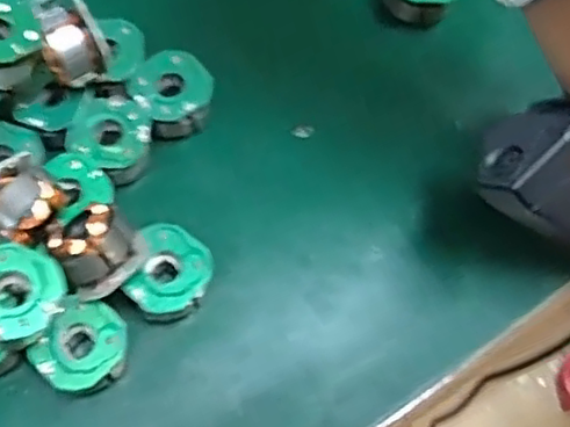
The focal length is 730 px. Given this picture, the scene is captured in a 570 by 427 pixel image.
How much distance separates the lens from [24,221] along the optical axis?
23.3cm

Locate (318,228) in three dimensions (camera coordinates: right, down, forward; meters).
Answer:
(0.013, 0.006, 0.293)

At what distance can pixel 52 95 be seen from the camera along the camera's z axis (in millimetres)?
283

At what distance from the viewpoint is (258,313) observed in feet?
0.895

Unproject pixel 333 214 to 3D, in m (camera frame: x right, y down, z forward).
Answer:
(0.019, 0.000, 0.298)

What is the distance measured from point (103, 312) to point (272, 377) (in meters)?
0.064

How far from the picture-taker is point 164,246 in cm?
26.0

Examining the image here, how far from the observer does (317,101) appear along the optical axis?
12.56 inches

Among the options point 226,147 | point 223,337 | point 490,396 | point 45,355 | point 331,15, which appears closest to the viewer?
point 45,355

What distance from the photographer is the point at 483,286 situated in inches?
11.36

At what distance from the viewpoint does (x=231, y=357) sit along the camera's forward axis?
266 mm

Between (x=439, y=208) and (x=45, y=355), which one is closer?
(x=45, y=355)

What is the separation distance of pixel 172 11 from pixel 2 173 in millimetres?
134

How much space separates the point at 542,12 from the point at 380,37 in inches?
4.29

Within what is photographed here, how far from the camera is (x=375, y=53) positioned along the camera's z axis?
0.332m

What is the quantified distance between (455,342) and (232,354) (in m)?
0.080

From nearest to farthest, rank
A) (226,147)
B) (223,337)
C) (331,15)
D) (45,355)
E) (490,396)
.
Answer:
(45,355) < (223,337) < (226,147) < (331,15) < (490,396)

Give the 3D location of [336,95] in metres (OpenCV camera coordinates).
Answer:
(0.022, -0.052, 0.322)

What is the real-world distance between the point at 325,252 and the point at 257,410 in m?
0.066

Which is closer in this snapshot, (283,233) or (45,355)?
(45,355)

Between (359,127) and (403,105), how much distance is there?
0.022m

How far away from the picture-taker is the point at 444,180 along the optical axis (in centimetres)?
30.6
